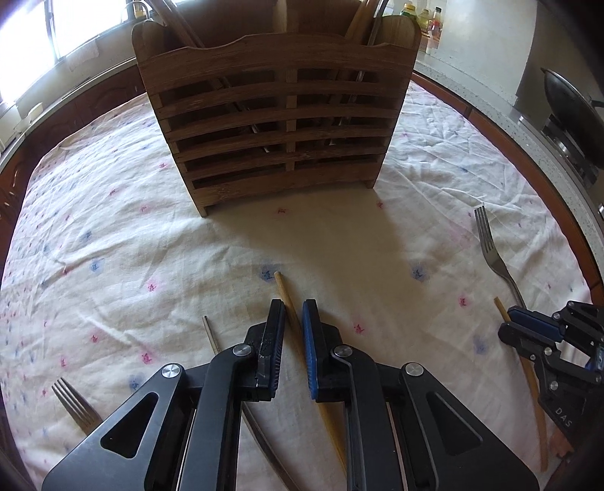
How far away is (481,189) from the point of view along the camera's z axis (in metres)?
0.188

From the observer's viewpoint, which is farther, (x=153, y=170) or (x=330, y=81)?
(x=153, y=170)

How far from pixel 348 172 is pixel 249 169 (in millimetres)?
71

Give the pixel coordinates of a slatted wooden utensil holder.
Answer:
[279,113]

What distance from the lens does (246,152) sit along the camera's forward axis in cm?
13.1

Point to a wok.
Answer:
(566, 105)

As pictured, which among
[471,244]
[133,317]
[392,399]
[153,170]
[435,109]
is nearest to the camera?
[392,399]

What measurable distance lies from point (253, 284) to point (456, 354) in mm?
137

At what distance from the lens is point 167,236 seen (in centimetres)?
15.0

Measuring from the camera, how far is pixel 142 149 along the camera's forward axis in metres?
0.210

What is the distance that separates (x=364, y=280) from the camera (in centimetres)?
13.6

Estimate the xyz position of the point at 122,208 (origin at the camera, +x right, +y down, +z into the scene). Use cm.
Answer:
(-14.7, -3.5, 16.5)

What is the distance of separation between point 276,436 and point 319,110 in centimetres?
17.4

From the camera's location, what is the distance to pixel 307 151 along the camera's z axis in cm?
13.7

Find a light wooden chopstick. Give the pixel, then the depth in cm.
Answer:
(283, 289), 13.1 cm

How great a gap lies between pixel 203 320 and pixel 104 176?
21.3 cm

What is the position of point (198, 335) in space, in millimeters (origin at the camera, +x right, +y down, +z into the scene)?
(-51, 49, 116)

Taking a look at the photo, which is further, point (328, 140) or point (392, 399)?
point (328, 140)

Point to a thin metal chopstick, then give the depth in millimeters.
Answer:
[211, 335], 117 millimeters

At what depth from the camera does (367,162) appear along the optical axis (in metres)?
0.156

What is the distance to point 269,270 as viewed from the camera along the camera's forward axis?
0.138 meters

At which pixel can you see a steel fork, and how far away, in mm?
[490, 249], 147 mm
